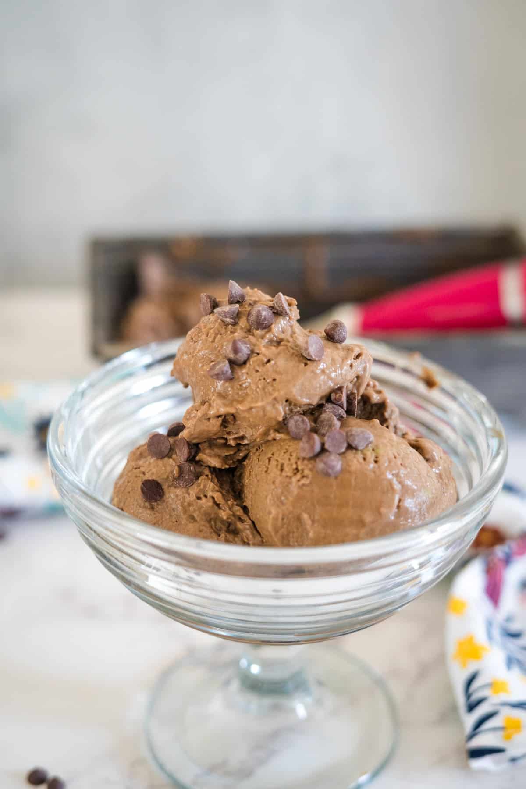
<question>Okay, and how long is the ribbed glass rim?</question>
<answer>4.2 in</answer>
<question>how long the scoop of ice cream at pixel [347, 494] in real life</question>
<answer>2.0 in</answer>
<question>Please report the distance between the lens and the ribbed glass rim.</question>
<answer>10.4 in</answer>
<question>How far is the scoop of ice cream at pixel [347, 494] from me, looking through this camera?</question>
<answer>11.4 in</answer>
